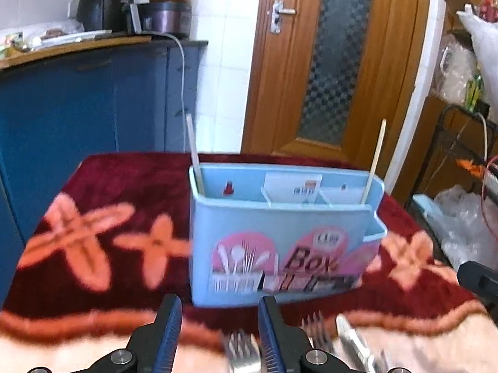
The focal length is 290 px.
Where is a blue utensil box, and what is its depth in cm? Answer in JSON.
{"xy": [257, 243], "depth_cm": 21.6}
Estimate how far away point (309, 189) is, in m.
0.27
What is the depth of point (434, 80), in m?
0.93
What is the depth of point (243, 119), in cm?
154.1
